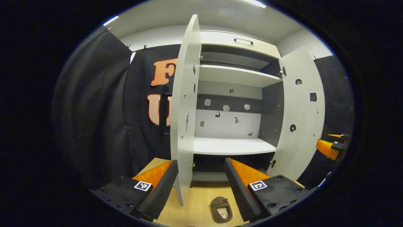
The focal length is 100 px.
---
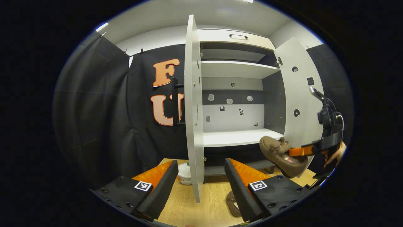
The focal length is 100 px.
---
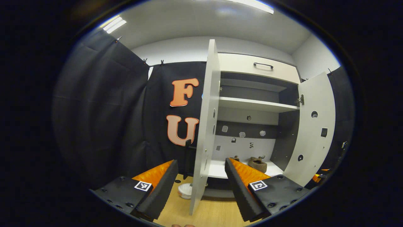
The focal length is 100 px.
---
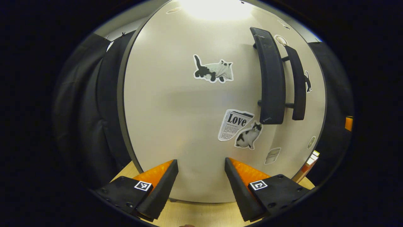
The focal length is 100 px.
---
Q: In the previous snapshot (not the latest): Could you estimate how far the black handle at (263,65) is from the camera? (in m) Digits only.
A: 0.434
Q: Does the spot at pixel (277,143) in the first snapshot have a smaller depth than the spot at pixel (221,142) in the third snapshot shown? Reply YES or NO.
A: YES.
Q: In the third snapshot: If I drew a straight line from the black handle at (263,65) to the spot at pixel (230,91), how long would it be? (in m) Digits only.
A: 0.354
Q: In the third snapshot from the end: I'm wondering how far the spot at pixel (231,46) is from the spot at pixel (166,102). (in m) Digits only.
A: 0.707
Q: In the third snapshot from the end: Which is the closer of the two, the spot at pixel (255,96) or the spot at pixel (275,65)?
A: spot at pixel (275,65)
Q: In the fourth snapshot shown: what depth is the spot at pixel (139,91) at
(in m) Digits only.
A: 0.140
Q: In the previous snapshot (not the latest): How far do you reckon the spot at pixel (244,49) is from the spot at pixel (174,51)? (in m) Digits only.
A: 0.936
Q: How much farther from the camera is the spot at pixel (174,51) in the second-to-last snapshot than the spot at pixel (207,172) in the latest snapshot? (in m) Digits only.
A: 0.893
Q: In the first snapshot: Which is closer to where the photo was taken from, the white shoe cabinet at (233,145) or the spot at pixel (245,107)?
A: white shoe cabinet at (233,145)
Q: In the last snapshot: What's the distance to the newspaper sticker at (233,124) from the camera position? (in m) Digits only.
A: 0.141
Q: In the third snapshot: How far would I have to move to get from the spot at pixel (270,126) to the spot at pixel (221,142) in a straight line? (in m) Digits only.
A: 0.433
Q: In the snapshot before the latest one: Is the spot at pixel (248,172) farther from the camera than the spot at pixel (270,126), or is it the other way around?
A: spot at pixel (270,126)
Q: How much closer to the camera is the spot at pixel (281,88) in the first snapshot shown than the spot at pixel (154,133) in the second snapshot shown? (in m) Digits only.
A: 0.419
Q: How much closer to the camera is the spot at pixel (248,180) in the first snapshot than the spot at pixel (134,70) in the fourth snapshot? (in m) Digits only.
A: 0.053
